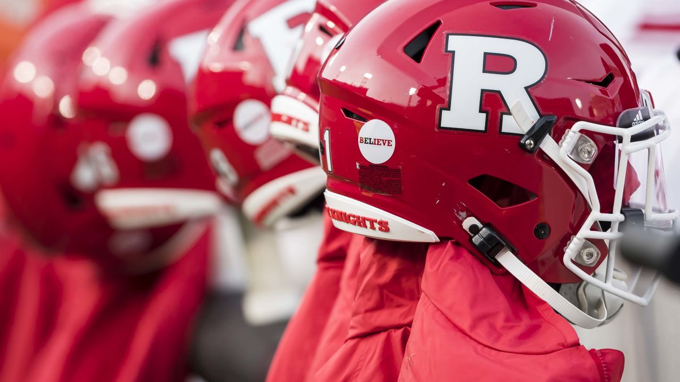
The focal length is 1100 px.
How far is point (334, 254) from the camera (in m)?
1.188
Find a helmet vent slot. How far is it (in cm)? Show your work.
Location: (501, 191)
Endpoints: (468, 181), (534, 198)
Span in the image = √((534 − 468)² + (198 − 181)²) = 68 px
Physical span ≈ 6.3 cm
Depth = focal length × physical span ÷ span in the image = 1100 × 6.3 ÷ 68 = 101.9 cm
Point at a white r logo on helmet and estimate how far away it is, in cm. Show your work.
Location: (489, 80)
Endpoints: (439, 122), (534, 44)
Span in the image = √((534 − 439)² + (122 − 44)²) = 123 px
Physical span ≈ 10.6 cm
Depth = focal length × physical span ÷ span in the image = 1100 × 10.6 ÷ 123 = 94.8 cm
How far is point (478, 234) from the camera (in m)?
0.980
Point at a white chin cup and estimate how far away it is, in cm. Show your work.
Location: (599, 295)
Endpoints: (580, 308), (626, 278)
Span in the image = √((626 − 580)² + (308 − 278)²) = 55 px
Physical span ≈ 5.2 cm
Depth = focal length × physical span ÷ span in the image = 1100 × 5.2 ÷ 55 = 104.0 cm
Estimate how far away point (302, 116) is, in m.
1.168
